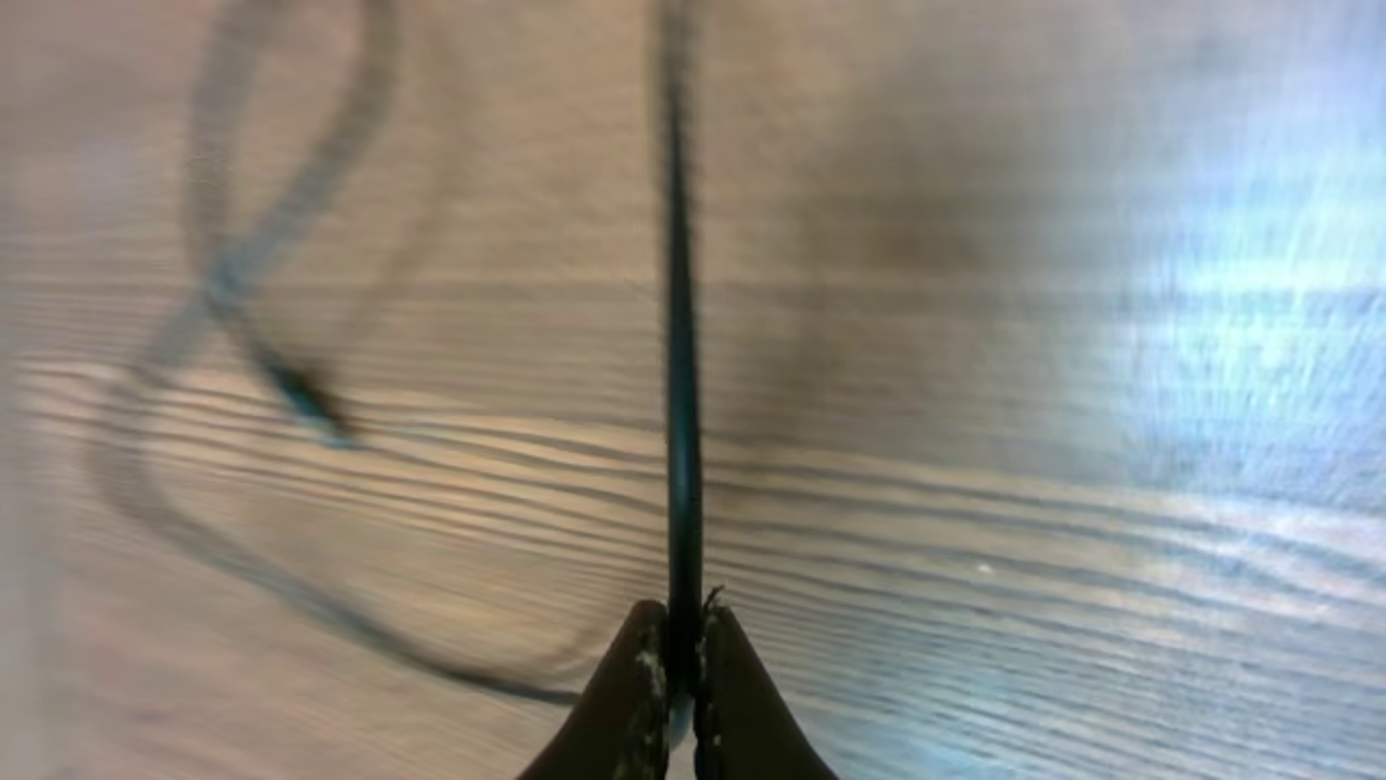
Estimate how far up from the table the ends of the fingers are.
0.087 meters.
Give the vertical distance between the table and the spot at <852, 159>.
0.000 meters.
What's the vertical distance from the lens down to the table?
0.168 meters.
